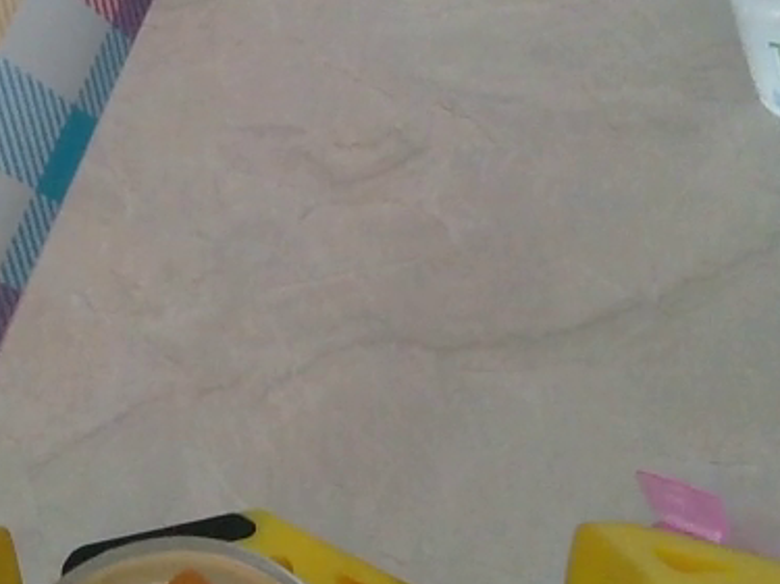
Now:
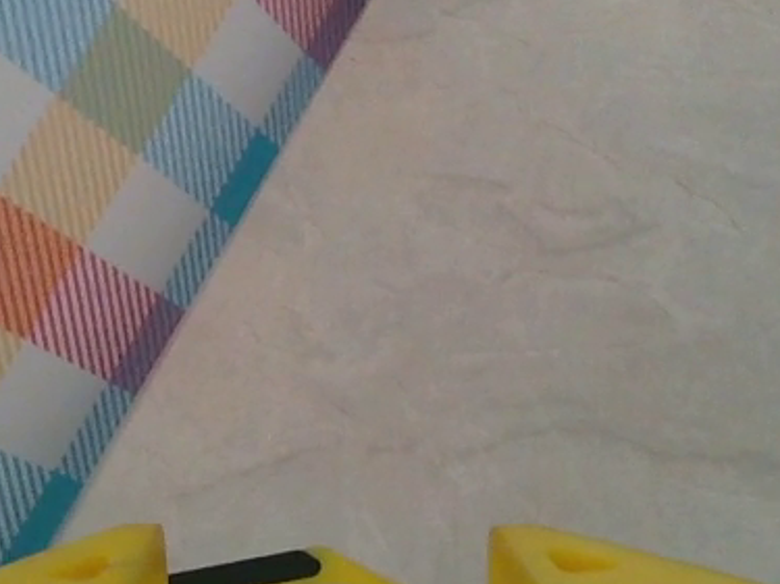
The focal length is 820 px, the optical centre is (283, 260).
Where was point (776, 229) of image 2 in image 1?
[523, 137]
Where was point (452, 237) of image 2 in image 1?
[257, 184]
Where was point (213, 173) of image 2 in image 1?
[33, 153]
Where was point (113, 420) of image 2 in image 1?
out of view
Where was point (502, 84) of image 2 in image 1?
[290, 35]
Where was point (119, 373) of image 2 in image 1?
out of view
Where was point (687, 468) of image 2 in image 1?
[466, 357]
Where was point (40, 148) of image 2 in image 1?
out of view
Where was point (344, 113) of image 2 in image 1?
[151, 79]
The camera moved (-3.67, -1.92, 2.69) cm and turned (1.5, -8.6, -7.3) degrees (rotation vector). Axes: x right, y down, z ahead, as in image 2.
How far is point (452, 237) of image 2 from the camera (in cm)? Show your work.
Match in image 1: (257, 184)
Lens distortion: small
Corrected for the turn = (257, 184) rotated by (-1.5, 8.6, 7.3) degrees = (389, 210)
Disparity in x = 389 − 452 = -63 px
Pixels from centre = 389 − 283 = 106 px
Depth = (focal length × move right − pixels from centre × move ahead) ÷ disparity = (820 × (-3.67) − 106 × 2.69) ÷ (-63) = (-3009.4 − 285.14) ÷ (-63) = -3294.54 ÷ (-63) = 52.3 cm
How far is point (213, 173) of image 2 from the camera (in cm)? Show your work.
Match in image 1: (33, 153)
Lens distortion: small
Corrected for the turn = (33, 153) rotated by (-1.5, 8.6, 7.3) degrees = (176, 156)
Disparity in x = 176 − 213 = -37 px
Pixels from centre = 176 − 283 = -107 px
Depth = (focal length × move right − pixels from centre × move ahead) ÷ disparity = (820 × (-3.67) − (-107) × 2.69) ÷ (-37) = (-3009.4 − (-287.83)) ÷ (-37) = -2721.57 ÷ (-37) = 73.6 cm
